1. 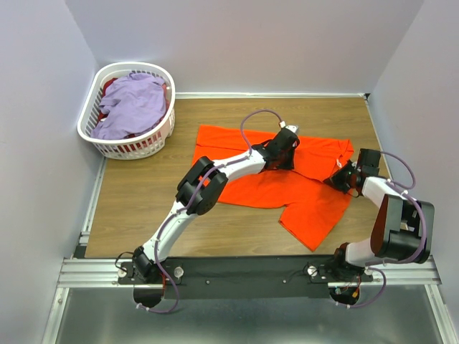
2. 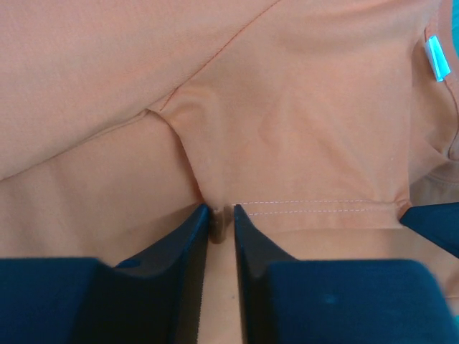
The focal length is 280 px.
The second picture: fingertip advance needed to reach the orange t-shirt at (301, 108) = 0.051 m
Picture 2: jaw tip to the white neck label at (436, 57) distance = 0.176 m
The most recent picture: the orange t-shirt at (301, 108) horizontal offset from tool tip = 0.046 m to the right
